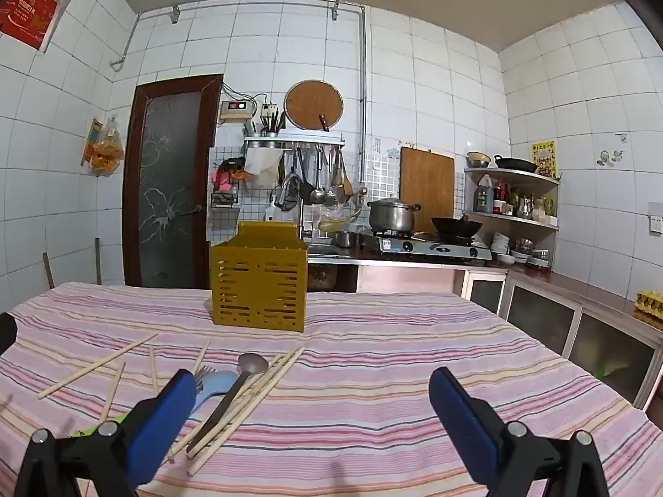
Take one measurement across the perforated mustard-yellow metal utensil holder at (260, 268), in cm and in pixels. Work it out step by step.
True span ≈ 15.2 cm
Edge pixels: (210, 273), (306, 277)
Span in pixels = √((306 − 210)² + (277 − 273)²) = 96 px
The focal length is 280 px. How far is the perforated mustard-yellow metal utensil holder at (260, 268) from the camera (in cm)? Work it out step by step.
Depth = focal length × true span / span in pixels = 280 × 15.2 / 96 = 44.3 cm
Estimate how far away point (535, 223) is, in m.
1.36
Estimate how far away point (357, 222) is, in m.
1.71
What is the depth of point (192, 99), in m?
1.42
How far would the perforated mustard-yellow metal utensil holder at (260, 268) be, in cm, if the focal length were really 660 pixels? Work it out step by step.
Depth = focal length × true span / span in pixels = 660 × 15.2 / 96 = 104.5 cm
